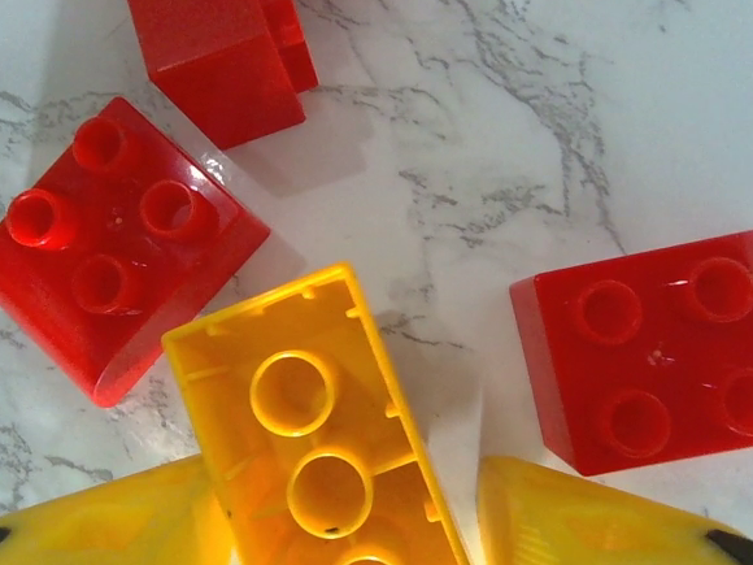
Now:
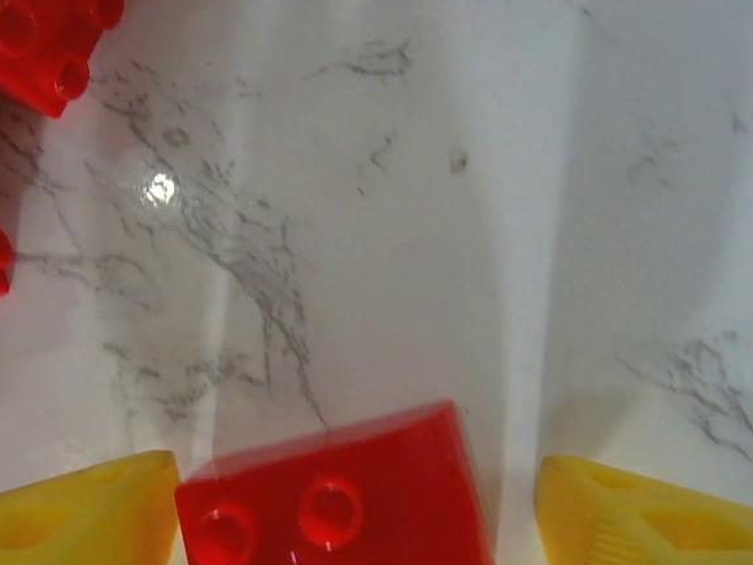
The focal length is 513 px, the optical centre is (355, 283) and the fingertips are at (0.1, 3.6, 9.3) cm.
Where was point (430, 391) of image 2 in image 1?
[739, 223]
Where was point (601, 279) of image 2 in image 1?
out of view
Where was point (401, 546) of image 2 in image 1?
out of view
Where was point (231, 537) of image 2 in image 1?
[605, 315]
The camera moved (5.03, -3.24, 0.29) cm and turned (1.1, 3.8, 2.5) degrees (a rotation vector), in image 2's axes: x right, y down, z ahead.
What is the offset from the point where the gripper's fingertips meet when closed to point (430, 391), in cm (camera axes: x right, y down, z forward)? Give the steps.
In image 1: (739, 223)
Lens distortion: small
Corrected for the turn = (739, 223) rotated by (-1.1, -3.8, -2.5) degrees = (685, 220)
Parallax in x = 685 - 430 = 255 px
Pixels from centre = 685 - 355 = 330 px
Depth = (focal length * move right - pixels from centre * move ahead) / parallax = (513 * 5.03 - 330 * 0.29) / 255 = (2580.39 - 95.7) / 255 = 2484.69 / 255 = 9.7 cm
Right of the camera = (x - centre x) * depth / focal length = (430 - 355) * 9.7 / 513 = 1.4 cm
Down from the camera = (y - centre y) * depth / focal length = (391 - 283) * 9.7 / 513 = 2.0 cm
From the fingertips = (right, down, depth) - fingertips = (1.4, 2.0, 9.7) - (0.1, 3.6, 9.3) = (1.3, -1.6, 0.4) cm
Is that point where the fingertips would close? maybe
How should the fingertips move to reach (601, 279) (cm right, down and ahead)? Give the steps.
In image 1: out of view, so can't triangulate
Depth ~ 9.8 cm
Right of the camera = (x - centre x) * depth / focal length = (601 - 355) * 9.8 / 513 = 4.7 cm
Down from the camera = (y - centre y) * depth / focal length = (279 - 283) * 9.8 / 513 = -0.1 cm
From the fingertips = (right, down, depth) - fingertips = (4.7, -0.1, 9.8) - (0.1, 3.6, 9.3) = (4.6, -3.7, 0.5) cm
Is that point where the fingertips would close? no
